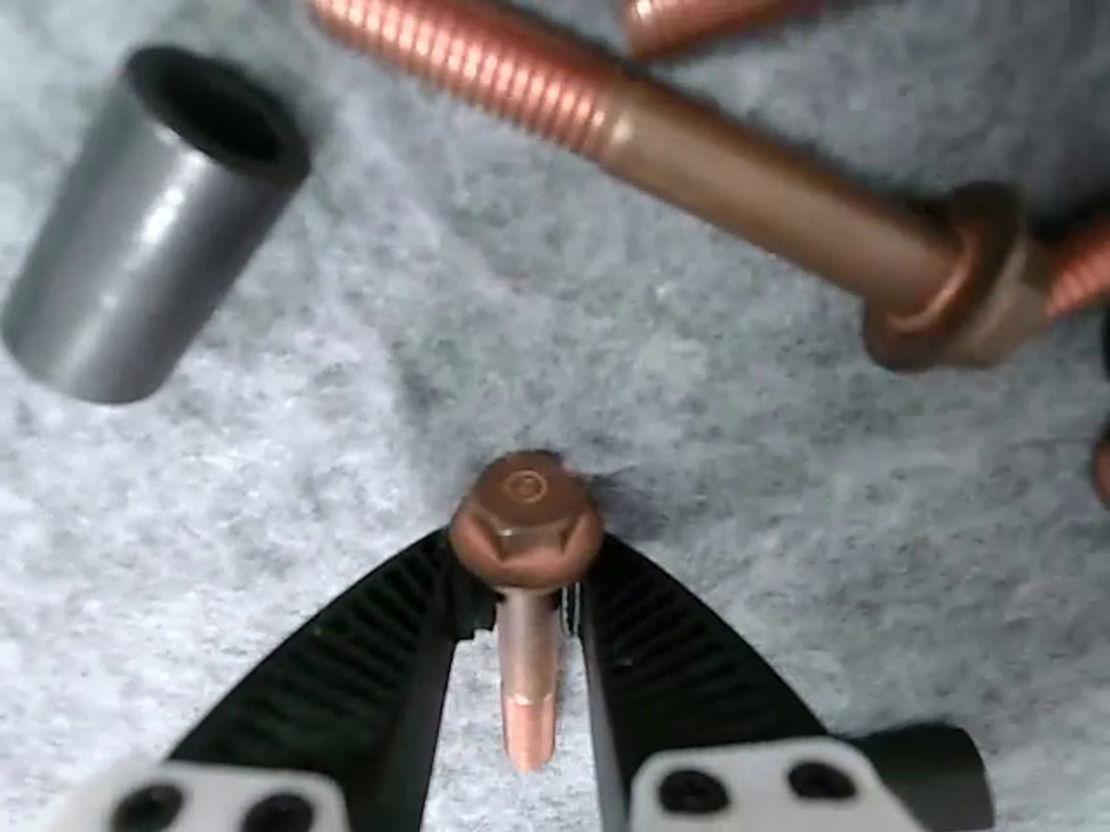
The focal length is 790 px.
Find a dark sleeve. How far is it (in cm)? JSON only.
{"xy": [153, 224], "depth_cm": 8.9}
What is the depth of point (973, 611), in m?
0.131
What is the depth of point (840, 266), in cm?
9.7
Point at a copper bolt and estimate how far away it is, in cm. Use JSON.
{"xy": [529, 522], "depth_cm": 11.1}
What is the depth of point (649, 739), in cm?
8.5
